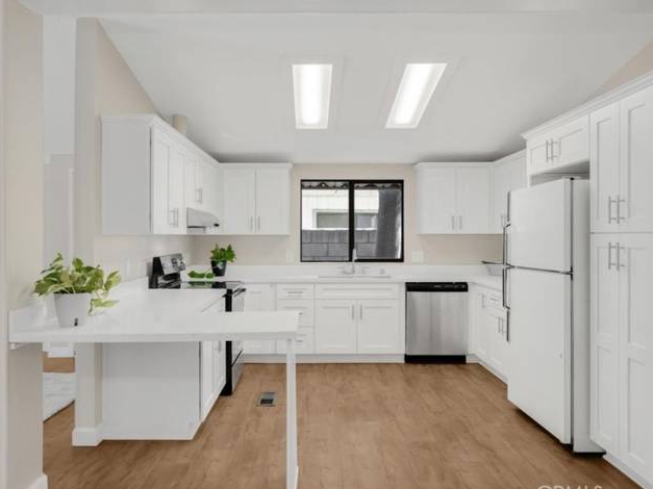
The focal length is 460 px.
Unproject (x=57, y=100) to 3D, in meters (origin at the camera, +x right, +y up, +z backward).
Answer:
(-2.64, 1.42, -4.42)

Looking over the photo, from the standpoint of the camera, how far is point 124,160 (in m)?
3.20

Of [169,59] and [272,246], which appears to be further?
[272,246]

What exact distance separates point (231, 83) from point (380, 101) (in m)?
1.41

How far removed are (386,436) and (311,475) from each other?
0.78 m

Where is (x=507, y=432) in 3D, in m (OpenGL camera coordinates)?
(1.31, -1.37, -3.45)

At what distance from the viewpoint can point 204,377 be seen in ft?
11.0

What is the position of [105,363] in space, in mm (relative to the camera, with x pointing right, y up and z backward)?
(-1524, -822, -3127)

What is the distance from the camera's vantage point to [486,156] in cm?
568

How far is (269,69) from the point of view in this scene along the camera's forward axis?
3.92 meters

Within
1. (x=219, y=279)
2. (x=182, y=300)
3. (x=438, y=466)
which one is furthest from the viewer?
(x=219, y=279)

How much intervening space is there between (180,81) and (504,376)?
4114 mm

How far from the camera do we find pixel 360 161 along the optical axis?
229 inches

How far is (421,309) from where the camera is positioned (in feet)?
17.3

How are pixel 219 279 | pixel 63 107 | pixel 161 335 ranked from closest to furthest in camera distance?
pixel 161 335, pixel 63 107, pixel 219 279

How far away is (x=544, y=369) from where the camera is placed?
337cm

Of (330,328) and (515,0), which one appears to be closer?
(515,0)

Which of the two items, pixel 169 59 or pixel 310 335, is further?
pixel 310 335

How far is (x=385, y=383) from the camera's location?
180 inches

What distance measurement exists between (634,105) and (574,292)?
1.19m

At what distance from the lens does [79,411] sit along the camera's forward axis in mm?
3080

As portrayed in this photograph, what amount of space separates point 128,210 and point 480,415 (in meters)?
3.12

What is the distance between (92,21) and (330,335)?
3730 millimetres
